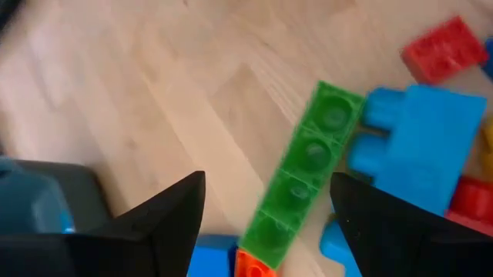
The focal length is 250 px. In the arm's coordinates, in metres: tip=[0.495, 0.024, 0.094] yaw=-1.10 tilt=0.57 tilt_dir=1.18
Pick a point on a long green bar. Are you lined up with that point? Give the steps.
Long green bar: at (309, 177)
Where the gripper would land: (298, 175)
Gap right in the picture ~ 0.006 m
Gap up in the picture ~ -0.001 m
Picture right, in the arm's axes = (cos(yaw), sin(yaw)) = (cos(-1.10), sin(-1.10)) = (0.454, -0.891)
Picture up, in the arm's axes = (-sin(yaw), cos(yaw)) = (0.891, 0.454)
Move = gap right * picture right + gap up * picture up = 0.006 * (0.454, -0.891) + (-0.001) * (0.891, 0.454) = (0.002, -0.006) m
Target = tip + move = (0.495, 0.024) + (0.002, -0.006) = (0.497, 0.018) m
Length of the move = sqrt(0.002**2 + (-0.006)**2) = 0.006 m
Lined up (within 0.02 m)? 0.006 < 0.02, so yes
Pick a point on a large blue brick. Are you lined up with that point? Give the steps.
Large blue brick: at (431, 138)
Where the gripper would land: (298, 175)
Gap right in the picture ~ 0.075 m
Gap up in the picture ~ 0.022 m
Picture right, in the arm's axes = (cos(yaw), sin(yaw)) = (cos(-1.10), sin(-1.10)) = (0.454, -0.891)
Picture up, in the arm's axes = (-sin(yaw), cos(yaw)) = (0.891, 0.454)
Move = gap right * picture right + gap up * picture up = 0.075 * (0.454, -0.891) + 0.022 * (0.891, 0.454) = (0.054, -0.057) m
Target = tip + move = (0.495, 0.024) + (0.054, -0.057) = (0.549, -0.033) m
Length of the move = sqrt(0.054**2 + (-0.057)**2) = 0.079 m
Lined up (within 0.02 m)? 0.079 >= 0.02, so no
